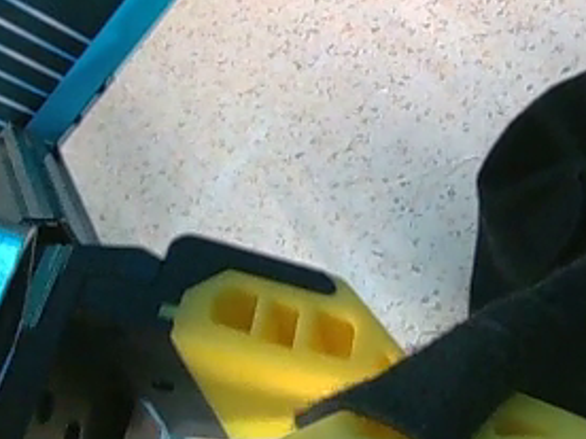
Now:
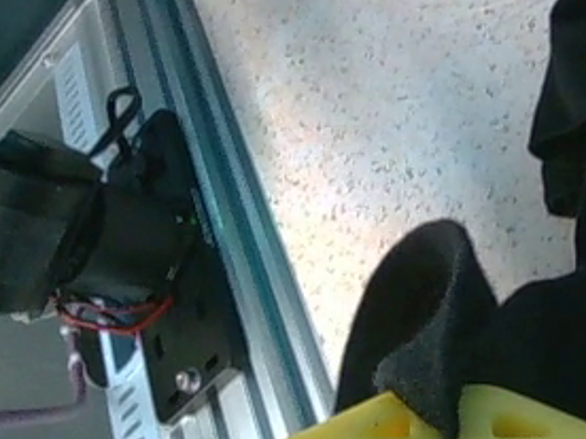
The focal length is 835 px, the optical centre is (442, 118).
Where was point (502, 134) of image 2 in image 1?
[434, 312]
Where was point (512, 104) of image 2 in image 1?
[441, 279]
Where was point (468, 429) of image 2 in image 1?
on the gripper
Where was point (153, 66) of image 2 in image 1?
hidden
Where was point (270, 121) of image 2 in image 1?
hidden
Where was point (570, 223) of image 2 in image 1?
hidden
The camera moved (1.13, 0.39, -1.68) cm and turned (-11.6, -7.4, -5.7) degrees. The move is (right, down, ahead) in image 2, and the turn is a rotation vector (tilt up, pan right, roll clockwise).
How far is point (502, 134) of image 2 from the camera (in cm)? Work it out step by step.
In image 1: (434, 312)
Lens distortion: small
Without the rotation = (434, 312) rotated by (11.6, 7.4, 5.7) degrees = (531, 144)
Disparity in x = 531 - 502 = 29 px
Pixels from centre = 531 - 442 = 89 px
Depth = (focal length * move right - pixels from centre * move ahead) / disparity = (835 * 1.13 - 89 * (-1.68)) / 29 = (943.55 - (-149.52)) / 29 = 1093.07 / 29 = 37.7 cm
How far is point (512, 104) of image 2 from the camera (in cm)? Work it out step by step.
In image 1: (441, 279)
Lens distortion: small
Without the rotation = (441, 279) rotated by (11.6, 7.4, 5.7) degrees = (541, 113)
Disparity in x = 541 - 512 = 29 px
Pixels from centre = 541 - 442 = 99 px
Depth = (focal length * move right - pixels from centre * move ahead) / disparity = (835 * 1.13 - 99 * (-1.68)) / 29 = (943.55 - (-166.32)) / 29 = 1109.87 / 29 = 38.3 cm
